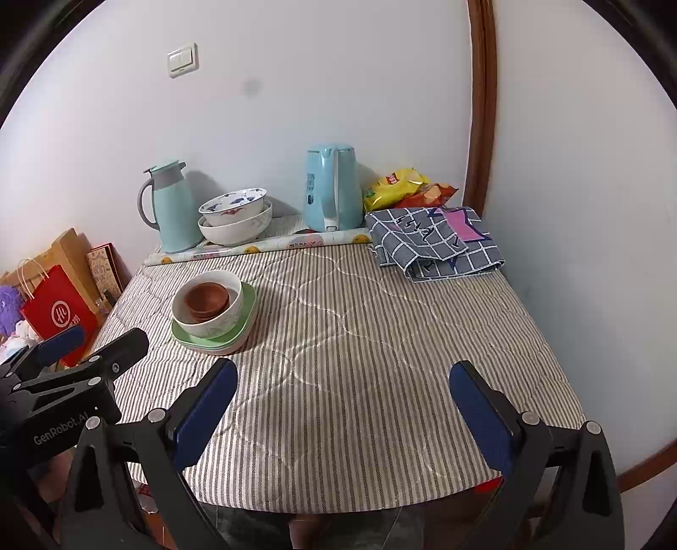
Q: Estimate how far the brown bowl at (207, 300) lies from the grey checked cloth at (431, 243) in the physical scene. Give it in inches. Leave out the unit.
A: 17.1
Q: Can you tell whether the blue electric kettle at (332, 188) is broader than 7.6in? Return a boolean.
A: False
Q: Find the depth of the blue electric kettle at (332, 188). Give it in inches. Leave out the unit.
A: 19.2
